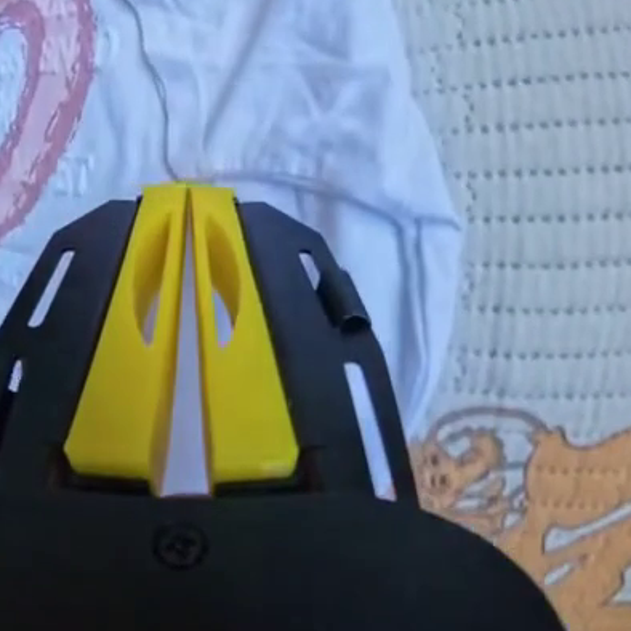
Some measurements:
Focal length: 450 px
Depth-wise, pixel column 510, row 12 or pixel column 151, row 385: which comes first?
pixel column 151, row 385

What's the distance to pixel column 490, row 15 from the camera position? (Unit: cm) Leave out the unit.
12.8

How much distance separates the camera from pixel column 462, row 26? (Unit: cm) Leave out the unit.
13.2

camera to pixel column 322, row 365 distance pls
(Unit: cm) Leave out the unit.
8.0

